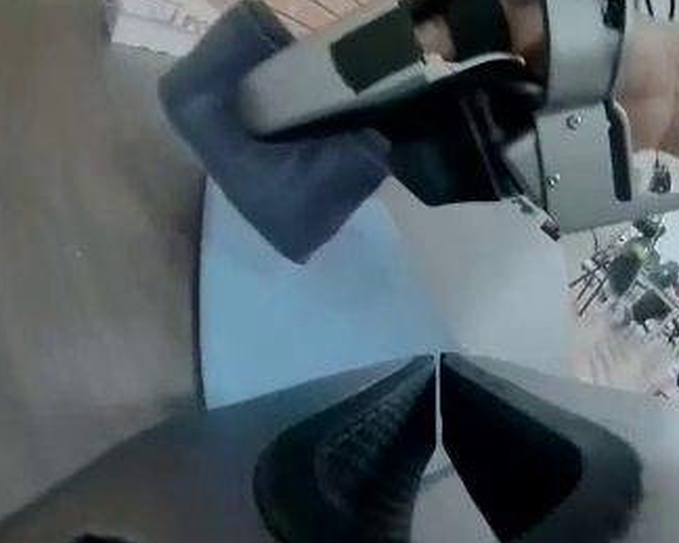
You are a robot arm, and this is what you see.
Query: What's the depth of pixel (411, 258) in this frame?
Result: 25 cm.
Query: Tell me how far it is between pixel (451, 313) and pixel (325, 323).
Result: 12 cm.
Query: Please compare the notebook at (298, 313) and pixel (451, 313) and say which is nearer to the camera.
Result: The notebook at (298, 313).
